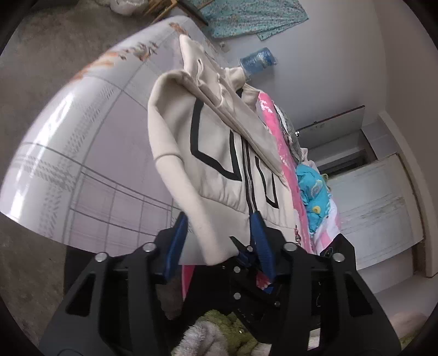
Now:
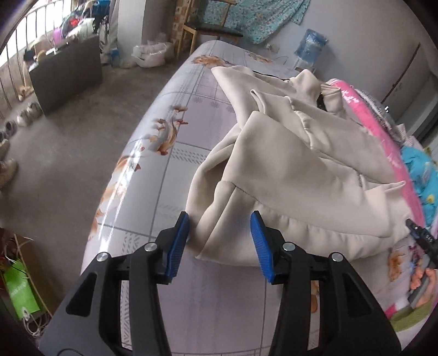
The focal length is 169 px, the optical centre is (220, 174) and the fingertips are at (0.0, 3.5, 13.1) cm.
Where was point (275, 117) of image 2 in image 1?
[204, 80]
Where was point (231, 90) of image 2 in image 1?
[187, 52]
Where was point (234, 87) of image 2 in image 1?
[189, 52]
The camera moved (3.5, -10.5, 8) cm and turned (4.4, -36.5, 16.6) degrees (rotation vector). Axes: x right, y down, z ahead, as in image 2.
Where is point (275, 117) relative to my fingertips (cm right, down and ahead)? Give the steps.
In image 1: (204, 80)
Lens distortion: too large to triangulate
Depth ≈ 21.0 cm
Right of the camera ≈ 7.4 cm
Down from the camera ≈ -7.7 cm
From the fingertips = (right, down, depth) - fingertips = (7.4, -7.7, 21.0) - (0.0, 3.5, 13.1) = (7.4, -11.2, 7.9) cm
Between the fingers? no
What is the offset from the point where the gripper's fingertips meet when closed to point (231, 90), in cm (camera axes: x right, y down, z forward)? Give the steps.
In image 1: (187, 52)
Lens distortion: too large to triangulate
Depth ≈ 21.6 cm
Right of the camera ≈ 1.6 cm
Down from the camera ≈ -11.8 cm
From the fingertips = (right, down, depth) - fingertips = (1.6, -11.8, 21.6) - (0.0, 3.5, 13.1) = (1.6, -15.3, 8.5) cm
Between the fingers? no
